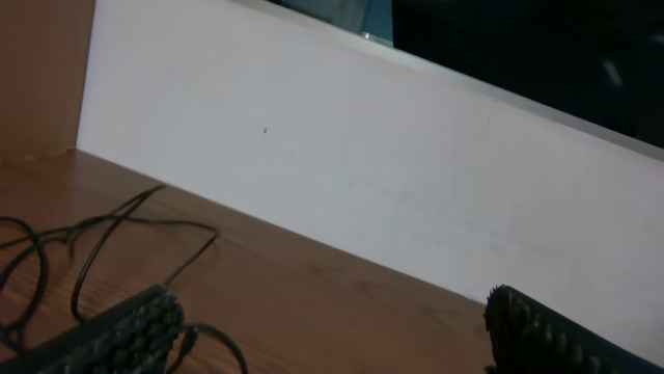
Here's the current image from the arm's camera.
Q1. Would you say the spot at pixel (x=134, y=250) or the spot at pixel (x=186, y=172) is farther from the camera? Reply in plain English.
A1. From the camera's viewpoint, the farther of the spot at pixel (x=134, y=250) and the spot at pixel (x=186, y=172) is the spot at pixel (x=186, y=172).

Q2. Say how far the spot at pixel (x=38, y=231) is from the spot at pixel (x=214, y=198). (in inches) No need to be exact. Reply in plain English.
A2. distance from the spot at pixel (x=38, y=231) to the spot at pixel (x=214, y=198) is roughly 11 inches

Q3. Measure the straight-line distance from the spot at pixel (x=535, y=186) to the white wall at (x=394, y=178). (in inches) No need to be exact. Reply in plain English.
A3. The spot at pixel (x=535, y=186) and the white wall at (x=394, y=178) are 10 inches apart.

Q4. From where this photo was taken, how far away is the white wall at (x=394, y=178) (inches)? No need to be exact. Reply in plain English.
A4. The white wall at (x=394, y=178) lies at roughly 24 inches from the camera.

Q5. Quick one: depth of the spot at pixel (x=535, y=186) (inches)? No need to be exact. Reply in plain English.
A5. The distance between the lens and the spot at pixel (x=535, y=186) is 23 inches.

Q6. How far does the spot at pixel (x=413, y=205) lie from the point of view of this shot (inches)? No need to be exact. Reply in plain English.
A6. The camera's distance to the spot at pixel (x=413, y=205) comes out to 24 inches.

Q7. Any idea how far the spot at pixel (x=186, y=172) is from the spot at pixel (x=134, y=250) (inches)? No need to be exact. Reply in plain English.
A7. The estimated distance from the spot at pixel (x=134, y=250) to the spot at pixel (x=186, y=172) is 9 inches.

